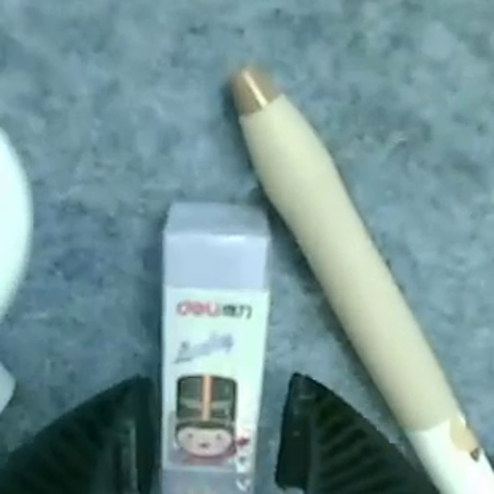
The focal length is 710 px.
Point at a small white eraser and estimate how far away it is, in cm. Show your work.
Location: (216, 345)
Edges: (161, 374), (263, 376)
Apparent span = √((263 − 161)² + (376 − 374)²) = 102 px
Real span ≈ 1.6 cm
Depth = focal length × real span ÷ apparent span = 710 × 1.6 ÷ 102 = 11.1 cm
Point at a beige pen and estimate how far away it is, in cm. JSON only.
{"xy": [345, 267], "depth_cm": 11.2}
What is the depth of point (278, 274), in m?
0.122
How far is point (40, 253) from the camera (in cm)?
12.2
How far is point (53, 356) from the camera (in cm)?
13.0
